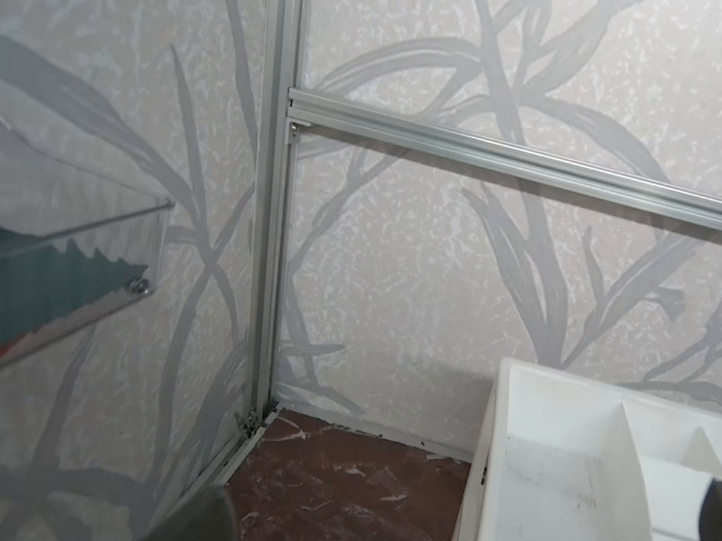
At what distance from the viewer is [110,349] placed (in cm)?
46.1

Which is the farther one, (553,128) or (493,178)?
(493,178)

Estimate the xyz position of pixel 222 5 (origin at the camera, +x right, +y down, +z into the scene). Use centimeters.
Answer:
(-12.3, -23.3, 46.0)

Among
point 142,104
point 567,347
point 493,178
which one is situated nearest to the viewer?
point 142,104

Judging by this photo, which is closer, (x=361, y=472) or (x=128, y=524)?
(x=128, y=524)

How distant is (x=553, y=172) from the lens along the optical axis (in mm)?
478

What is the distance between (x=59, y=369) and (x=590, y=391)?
408 millimetres

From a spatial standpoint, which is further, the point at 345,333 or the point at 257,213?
the point at 345,333

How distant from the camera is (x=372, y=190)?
0.585 meters

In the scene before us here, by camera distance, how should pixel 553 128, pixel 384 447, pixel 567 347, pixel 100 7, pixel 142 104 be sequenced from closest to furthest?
pixel 100 7, pixel 142 104, pixel 553 128, pixel 567 347, pixel 384 447

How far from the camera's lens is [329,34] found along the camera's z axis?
53.7cm

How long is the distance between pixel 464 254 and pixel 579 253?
0.467 feet

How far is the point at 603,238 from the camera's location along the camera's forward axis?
511 millimetres

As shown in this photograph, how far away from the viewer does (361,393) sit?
0.694 m

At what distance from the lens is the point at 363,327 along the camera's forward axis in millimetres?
657

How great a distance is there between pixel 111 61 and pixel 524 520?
16.46 inches

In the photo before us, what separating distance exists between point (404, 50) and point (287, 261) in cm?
29.6

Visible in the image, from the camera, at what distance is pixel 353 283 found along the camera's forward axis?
2.094 ft

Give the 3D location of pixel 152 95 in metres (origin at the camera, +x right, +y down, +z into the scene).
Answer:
(-0.162, -0.135, 0.419)

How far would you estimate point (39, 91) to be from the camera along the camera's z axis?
338 millimetres

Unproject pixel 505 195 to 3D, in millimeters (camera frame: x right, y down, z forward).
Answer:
(175, -85, 532)

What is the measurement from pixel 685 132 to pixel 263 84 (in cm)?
47.3

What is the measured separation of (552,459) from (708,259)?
32.3 cm
